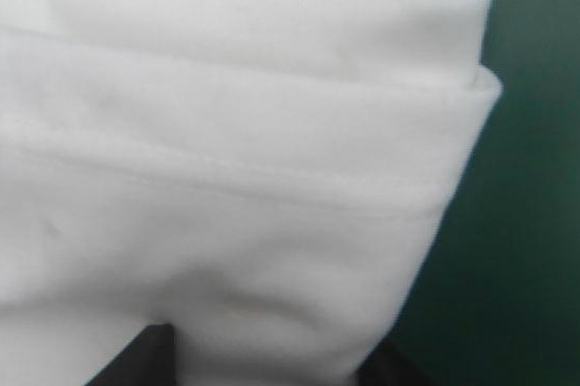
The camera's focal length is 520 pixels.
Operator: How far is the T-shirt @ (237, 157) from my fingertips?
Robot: approximately 49 mm
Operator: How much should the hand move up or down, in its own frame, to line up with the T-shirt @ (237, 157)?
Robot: up by 47 mm
